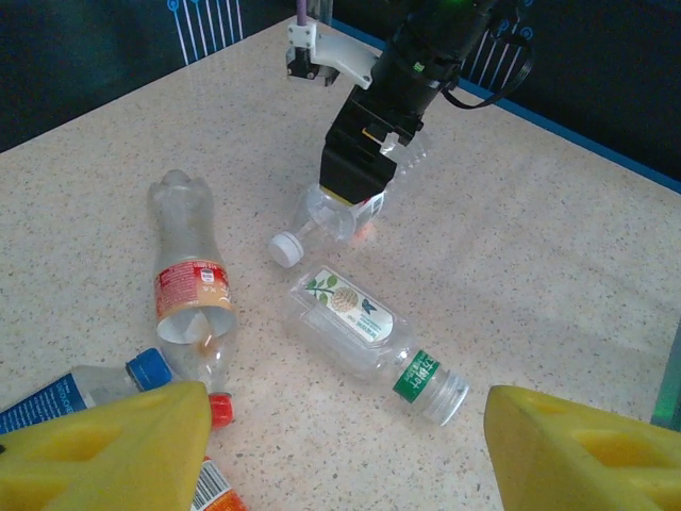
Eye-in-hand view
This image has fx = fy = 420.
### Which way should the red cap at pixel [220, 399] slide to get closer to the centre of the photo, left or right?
right

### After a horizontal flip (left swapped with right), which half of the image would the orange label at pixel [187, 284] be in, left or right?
right

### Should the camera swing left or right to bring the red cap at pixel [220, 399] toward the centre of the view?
left

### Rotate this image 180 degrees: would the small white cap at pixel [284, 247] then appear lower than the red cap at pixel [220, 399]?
yes

